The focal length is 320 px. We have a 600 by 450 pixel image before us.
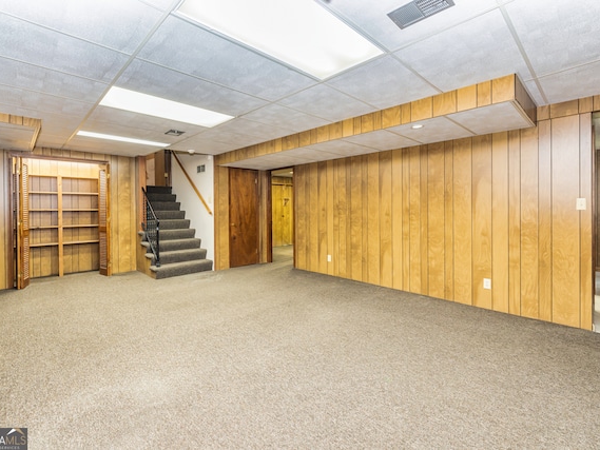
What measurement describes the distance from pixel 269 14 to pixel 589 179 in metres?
3.32

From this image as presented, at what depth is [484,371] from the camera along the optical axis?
7.88 feet

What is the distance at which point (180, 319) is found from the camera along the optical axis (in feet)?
11.4

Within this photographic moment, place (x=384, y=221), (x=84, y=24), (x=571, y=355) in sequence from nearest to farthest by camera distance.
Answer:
(x=84, y=24)
(x=571, y=355)
(x=384, y=221)

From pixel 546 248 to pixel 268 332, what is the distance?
9.96ft

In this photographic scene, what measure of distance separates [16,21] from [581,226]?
467 cm

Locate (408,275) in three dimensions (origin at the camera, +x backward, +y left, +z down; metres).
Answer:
(-4.59, -1.55, 0.72)

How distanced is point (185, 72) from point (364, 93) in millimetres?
1497

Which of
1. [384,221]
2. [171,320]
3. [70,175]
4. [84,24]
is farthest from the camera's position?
[70,175]

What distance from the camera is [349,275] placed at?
538cm

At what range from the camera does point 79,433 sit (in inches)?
68.3

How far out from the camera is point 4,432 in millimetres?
1746

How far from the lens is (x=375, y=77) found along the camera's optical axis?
2511 mm

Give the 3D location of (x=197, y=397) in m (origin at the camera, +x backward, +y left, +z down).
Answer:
(-2.07, 0.66, 1.12)

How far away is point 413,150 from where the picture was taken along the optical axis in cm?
446

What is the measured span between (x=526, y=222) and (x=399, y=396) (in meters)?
2.58

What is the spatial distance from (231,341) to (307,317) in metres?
0.95

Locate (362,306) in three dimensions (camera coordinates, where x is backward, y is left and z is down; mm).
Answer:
(-3963, -768, 1004)

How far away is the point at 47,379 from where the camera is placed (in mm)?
2272

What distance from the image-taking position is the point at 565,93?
2.92m

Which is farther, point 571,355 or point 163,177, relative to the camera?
point 163,177

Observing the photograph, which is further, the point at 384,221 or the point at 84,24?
the point at 384,221

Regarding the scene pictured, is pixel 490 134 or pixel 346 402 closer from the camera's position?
pixel 346 402
